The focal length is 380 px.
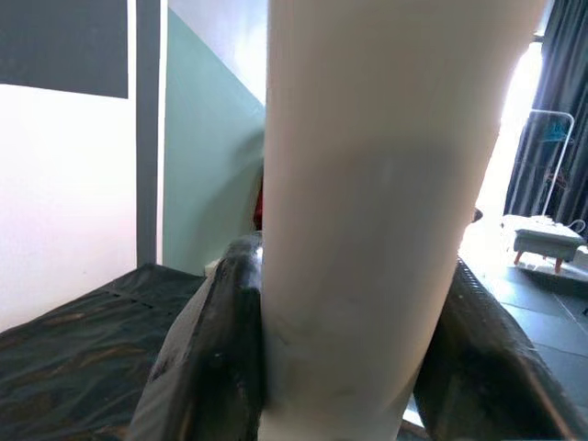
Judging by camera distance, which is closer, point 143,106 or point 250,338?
point 250,338

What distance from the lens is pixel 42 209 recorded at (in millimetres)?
620

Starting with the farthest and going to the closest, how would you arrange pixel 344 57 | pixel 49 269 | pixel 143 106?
pixel 143 106 → pixel 49 269 → pixel 344 57

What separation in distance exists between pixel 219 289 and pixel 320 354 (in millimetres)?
21

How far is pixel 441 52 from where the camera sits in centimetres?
5.2

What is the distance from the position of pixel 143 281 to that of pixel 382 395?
893mm

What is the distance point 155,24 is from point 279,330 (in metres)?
0.98

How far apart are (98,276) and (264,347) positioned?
0.81 meters

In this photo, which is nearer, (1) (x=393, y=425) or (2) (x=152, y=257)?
(1) (x=393, y=425)

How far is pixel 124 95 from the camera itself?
787 mm

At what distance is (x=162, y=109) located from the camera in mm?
912

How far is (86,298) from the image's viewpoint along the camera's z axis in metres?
0.71

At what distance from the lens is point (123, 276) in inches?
32.99

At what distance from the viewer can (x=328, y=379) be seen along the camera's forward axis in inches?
2.40

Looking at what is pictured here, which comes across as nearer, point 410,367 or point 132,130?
point 410,367

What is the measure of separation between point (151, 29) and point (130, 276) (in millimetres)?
563

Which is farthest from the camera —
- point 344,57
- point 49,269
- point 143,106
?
point 143,106

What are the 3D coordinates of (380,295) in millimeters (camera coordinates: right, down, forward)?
(12, 11, 55)

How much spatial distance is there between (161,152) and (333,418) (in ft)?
3.11

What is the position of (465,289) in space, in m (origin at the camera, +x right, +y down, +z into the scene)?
(0.029, 0.013, 0.065)

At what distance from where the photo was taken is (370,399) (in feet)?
0.21

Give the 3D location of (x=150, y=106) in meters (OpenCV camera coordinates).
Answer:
(-0.349, -0.259, 0.870)

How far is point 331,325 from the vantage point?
57 mm
